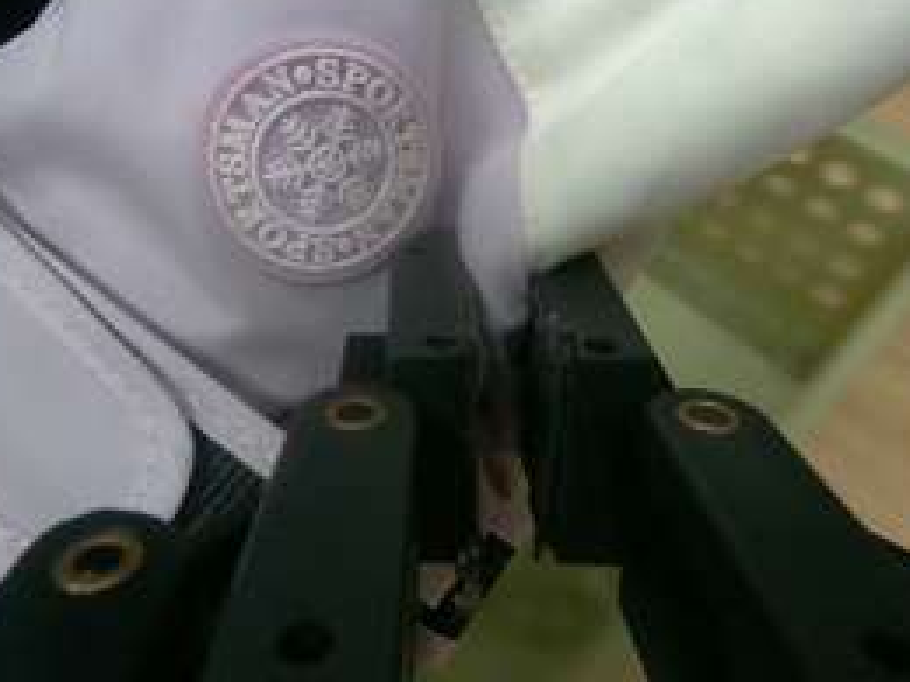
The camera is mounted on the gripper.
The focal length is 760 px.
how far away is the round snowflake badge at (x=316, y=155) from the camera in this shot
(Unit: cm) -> Approximately 9.2 centimetres.
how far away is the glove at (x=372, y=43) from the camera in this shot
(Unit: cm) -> Approximately 8.9 centimetres.
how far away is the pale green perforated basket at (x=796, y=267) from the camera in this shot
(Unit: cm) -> Approximately 27.0 centimetres.
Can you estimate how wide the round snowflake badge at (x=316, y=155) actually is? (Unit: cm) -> Approximately 2.7 centimetres.
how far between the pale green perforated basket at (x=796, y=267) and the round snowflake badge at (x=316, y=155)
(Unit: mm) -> Approximately 232 millimetres.
